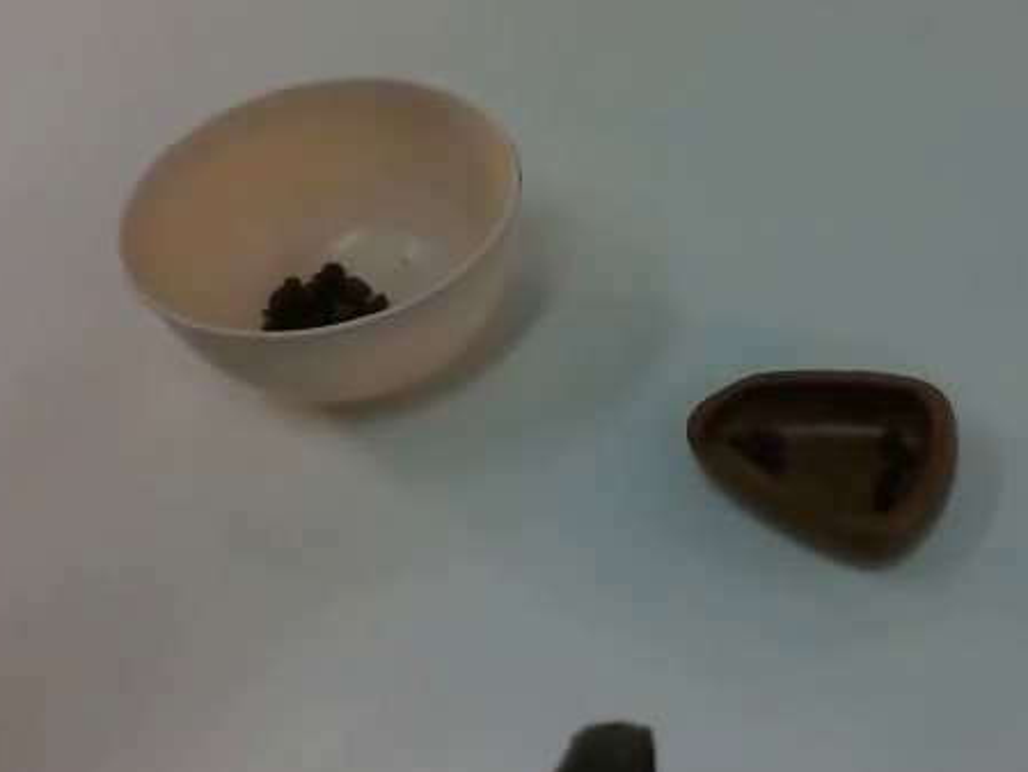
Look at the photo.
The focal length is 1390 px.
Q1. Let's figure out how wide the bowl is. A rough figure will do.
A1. 14 cm.

